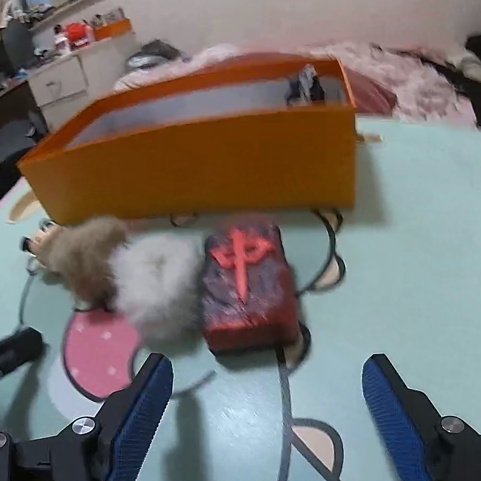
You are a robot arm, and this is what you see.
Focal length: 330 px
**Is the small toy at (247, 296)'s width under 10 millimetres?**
No

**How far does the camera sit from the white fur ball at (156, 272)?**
135 millimetres

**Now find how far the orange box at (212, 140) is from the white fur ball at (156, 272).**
77 millimetres

